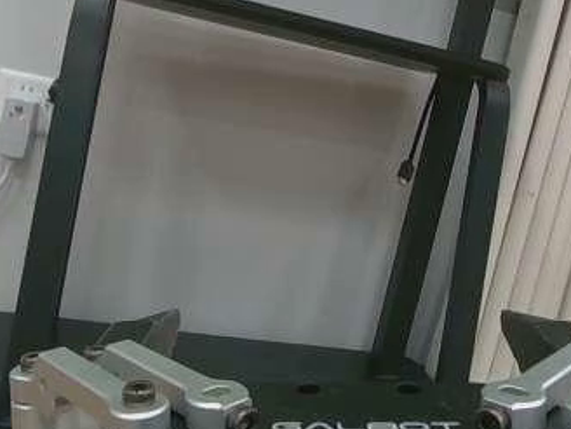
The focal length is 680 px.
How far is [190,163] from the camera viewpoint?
106.3 cm

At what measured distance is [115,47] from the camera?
3.269ft

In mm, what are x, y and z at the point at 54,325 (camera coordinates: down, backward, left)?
(121, -774, 255)

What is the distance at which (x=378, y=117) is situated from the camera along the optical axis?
3.605ft

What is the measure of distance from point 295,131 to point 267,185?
0.318ft

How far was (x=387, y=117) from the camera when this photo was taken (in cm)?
110.1

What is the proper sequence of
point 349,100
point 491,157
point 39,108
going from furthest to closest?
1. point 349,100
2. point 39,108
3. point 491,157

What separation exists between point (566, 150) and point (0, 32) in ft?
2.772

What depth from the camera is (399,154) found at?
1121 mm

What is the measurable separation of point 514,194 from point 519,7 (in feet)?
1.026

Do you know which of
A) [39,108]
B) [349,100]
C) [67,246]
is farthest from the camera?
[349,100]

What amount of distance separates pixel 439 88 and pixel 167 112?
0.411m

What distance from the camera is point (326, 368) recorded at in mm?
1064

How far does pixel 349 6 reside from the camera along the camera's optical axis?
3.425 ft

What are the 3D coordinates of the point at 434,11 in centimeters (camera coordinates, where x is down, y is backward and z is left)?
(-32.7, -106.9, -23.9)

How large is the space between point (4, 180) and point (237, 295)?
15.71 inches

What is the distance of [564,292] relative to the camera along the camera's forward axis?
107.8 centimetres

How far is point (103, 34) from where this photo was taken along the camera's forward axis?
0.745 meters

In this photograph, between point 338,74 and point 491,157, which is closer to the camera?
point 491,157

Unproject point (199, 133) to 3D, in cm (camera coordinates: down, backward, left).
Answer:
(-12.6, -105.3, 13.2)

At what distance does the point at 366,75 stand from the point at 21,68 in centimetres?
51.9

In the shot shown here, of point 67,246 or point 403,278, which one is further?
point 403,278

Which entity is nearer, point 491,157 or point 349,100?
point 491,157
